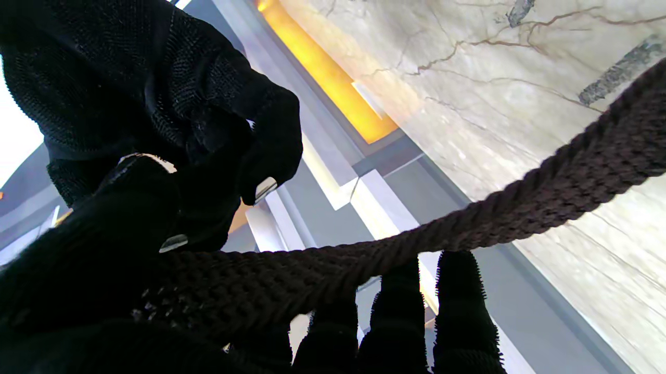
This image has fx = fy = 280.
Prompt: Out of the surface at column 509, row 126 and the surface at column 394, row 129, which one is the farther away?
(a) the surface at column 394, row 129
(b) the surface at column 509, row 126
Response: (a) the surface at column 394, row 129

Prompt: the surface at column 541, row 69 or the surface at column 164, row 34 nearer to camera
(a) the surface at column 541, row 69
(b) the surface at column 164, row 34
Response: (b) the surface at column 164, row 34

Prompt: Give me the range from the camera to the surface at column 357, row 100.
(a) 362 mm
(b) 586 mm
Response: (b) 586 mm

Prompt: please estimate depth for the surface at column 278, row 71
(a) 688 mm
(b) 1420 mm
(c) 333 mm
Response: (a) 688 mm

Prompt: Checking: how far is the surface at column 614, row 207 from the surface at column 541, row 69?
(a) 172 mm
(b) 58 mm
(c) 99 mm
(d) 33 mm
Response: (c) 99 mm

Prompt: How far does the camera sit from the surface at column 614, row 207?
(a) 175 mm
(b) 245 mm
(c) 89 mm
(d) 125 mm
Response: (a) 175 mm

